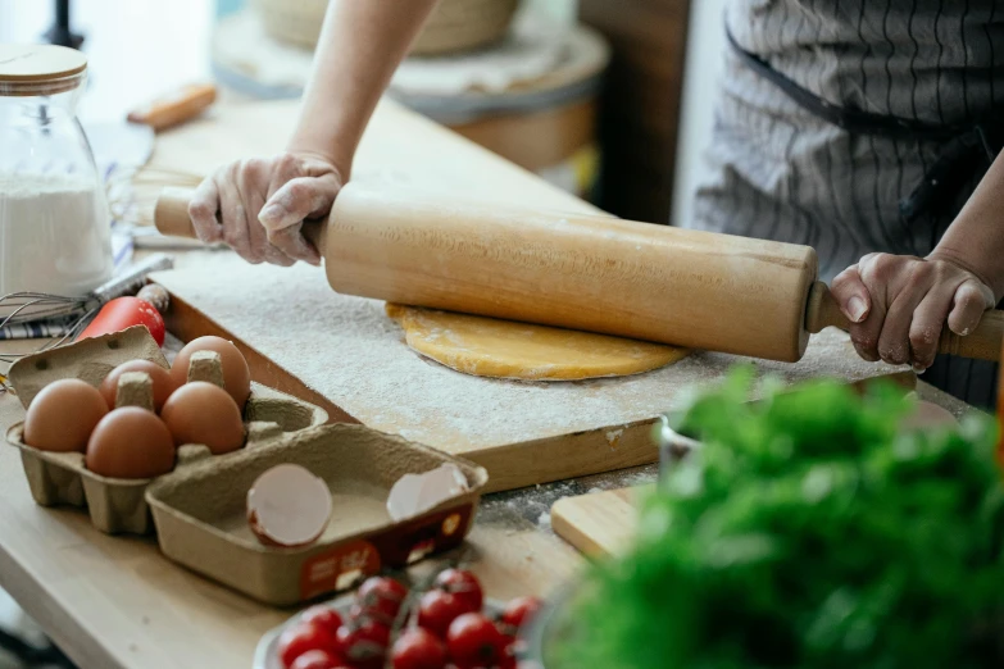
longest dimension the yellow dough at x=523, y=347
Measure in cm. Around 18.6 centimetres, longest side.
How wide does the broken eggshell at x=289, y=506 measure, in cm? My estimate is 4.1 centimetres.
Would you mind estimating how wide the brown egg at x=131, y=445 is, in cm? Looks like 4.4 centimetres.
